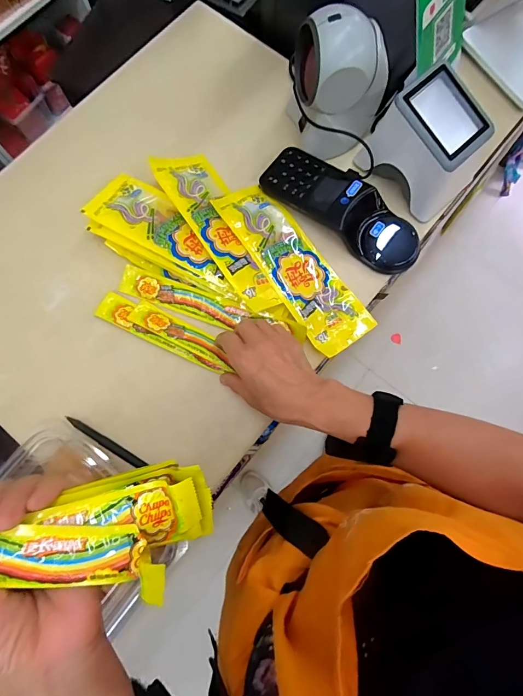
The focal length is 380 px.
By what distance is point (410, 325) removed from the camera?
1.33 m

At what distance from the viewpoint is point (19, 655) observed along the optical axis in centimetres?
20.3

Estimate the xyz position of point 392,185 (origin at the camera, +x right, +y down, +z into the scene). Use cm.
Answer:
(17.1, -21.2, 49.0)

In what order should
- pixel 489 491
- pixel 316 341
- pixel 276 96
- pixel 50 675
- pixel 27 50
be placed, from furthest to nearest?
pixel 27 50 → pixel 276 96 → pixel 316 341 → pixel 489 491 → pixel 50 675

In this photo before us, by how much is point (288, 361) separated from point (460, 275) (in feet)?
4.24

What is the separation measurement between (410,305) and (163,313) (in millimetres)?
1075

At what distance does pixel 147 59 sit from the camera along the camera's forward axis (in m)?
0.56

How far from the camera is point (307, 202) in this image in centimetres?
47.1

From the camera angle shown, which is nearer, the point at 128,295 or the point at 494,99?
the point at 128,295

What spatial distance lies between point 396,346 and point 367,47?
1047mm

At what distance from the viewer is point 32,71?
1.23 m

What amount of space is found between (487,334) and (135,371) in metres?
1.38

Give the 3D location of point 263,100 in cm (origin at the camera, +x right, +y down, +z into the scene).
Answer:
(0.4, -36.0, 54.6)

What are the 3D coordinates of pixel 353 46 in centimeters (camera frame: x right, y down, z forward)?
(9.7, -31.9, 39.7)

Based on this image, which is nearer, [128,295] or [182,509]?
[182,509]

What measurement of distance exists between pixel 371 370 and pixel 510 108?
86.1 cm

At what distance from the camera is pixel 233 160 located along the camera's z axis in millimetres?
538

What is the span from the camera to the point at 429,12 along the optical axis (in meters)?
0.42

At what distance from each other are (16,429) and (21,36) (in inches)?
55.15

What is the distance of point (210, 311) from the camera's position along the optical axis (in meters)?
0.46

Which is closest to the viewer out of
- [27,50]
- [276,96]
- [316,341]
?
[316,341]

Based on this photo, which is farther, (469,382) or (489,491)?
(469,382)

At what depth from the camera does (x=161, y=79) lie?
56.3 centimetres
